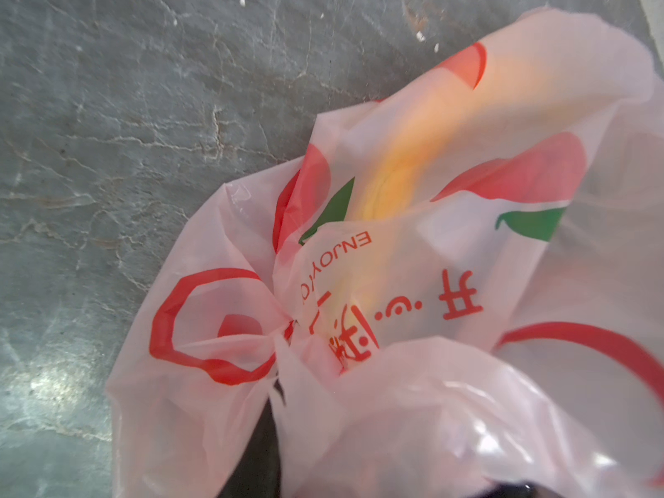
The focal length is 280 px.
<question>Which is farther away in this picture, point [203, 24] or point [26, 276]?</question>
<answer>My answer is point [203, 24].</answer>
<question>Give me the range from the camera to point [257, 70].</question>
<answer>It's roughly 0.125 m from the lens.</answer>
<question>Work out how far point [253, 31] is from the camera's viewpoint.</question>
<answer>It's 0.123 m away.</answer>
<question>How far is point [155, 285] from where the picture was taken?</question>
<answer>0.109 m.</answer>
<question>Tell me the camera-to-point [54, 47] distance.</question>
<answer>I'd estimate 0.089 m.</answer>
